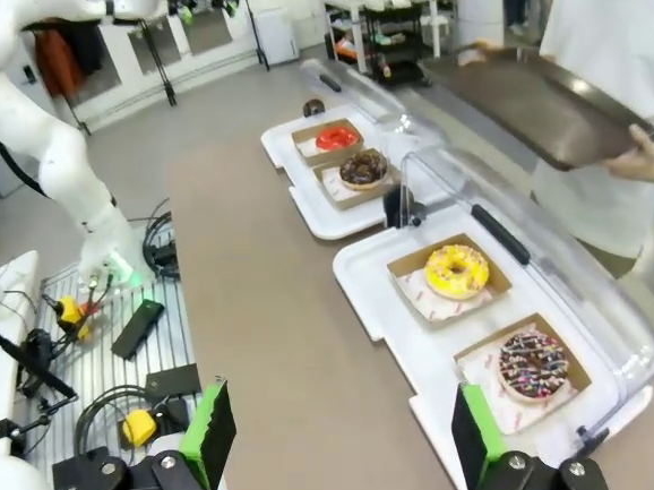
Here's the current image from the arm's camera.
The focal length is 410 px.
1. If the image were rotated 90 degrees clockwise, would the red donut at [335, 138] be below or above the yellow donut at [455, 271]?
Above
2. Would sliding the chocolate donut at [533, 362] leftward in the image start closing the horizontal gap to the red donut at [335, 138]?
Yes
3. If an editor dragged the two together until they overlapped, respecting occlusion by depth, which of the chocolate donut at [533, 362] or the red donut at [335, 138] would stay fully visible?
The chocolate donut
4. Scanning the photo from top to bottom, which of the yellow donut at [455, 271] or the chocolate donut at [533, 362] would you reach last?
The chocolate donut
